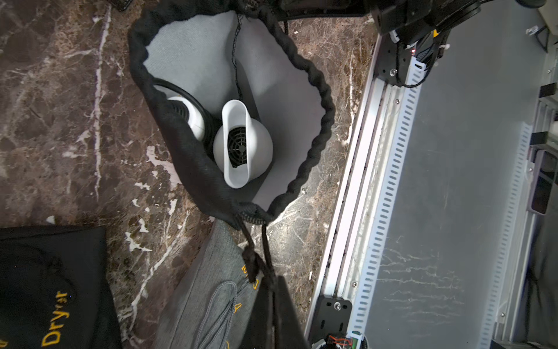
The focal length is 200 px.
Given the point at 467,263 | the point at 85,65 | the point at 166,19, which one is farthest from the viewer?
the point at 467,263

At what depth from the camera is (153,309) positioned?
0.967ft

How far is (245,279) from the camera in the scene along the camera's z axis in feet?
0.90

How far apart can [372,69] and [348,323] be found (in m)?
0.47

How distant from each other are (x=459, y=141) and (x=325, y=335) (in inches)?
19.22

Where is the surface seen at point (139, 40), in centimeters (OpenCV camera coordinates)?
(-7.2, -6.8, 10.5)

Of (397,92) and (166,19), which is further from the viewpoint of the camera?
(397,92)

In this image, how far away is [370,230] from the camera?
39.0cm

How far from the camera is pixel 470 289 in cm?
46.1

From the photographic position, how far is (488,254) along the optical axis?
0.47m

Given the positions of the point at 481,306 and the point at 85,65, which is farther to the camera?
the point at 481,306

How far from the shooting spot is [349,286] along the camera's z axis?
1.236 feet

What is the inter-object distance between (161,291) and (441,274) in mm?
569

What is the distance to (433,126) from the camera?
42.9cm

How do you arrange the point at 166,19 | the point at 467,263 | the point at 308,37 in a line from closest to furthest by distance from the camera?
the point at 166,19 → the point at 308,37 → the point at 467,263

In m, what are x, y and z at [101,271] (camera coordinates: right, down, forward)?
(-0.197, 0.106, 0.225)

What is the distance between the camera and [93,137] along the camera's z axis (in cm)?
27.2

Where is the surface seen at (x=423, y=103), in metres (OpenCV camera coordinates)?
(0.327, -0.144, 0.422)

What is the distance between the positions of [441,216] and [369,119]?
269 mm

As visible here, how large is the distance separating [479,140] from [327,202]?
0.42 metres

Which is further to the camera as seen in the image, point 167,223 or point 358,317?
point 358,317

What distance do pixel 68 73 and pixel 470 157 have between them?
30.43 inches

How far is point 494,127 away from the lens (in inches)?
18.81
